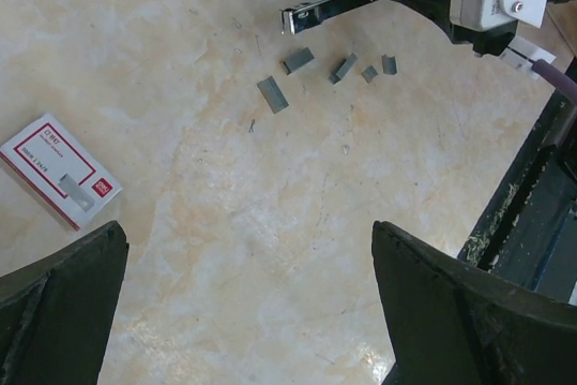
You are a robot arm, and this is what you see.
(1) how long is the small red-edged box
Solution: 6.7 cm
(2) What's the grasp width for the small red-edged box?
Solution: 3.9 cm
(3) how far apart the small red-edged box seen at x=50, y=160 and the red logo seen at x=100, y=187
Solution: 3.4 cm
